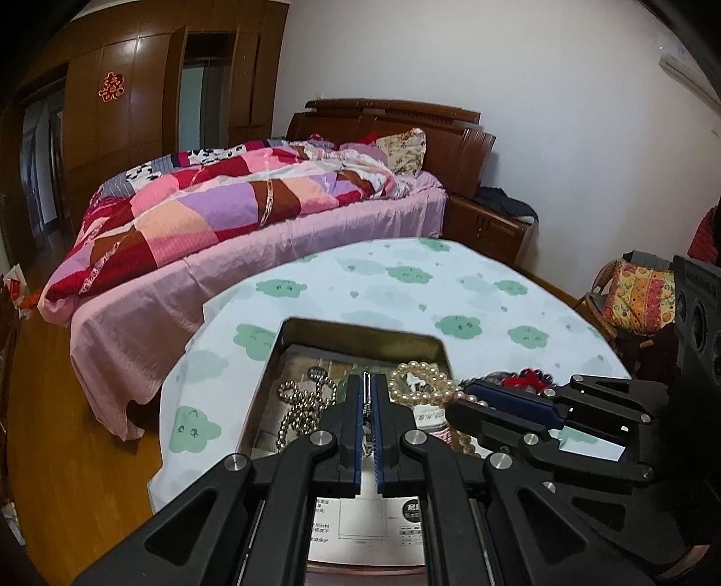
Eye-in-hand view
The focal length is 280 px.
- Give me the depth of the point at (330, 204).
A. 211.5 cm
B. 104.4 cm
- B.
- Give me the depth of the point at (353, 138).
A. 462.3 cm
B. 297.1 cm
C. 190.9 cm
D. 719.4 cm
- C.
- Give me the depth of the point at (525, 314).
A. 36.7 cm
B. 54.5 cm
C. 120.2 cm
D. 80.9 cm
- A.
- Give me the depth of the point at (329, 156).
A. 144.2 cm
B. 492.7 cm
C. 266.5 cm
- A.
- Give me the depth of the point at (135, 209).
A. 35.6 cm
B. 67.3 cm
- B.
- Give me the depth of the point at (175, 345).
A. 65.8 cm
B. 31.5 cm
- A.
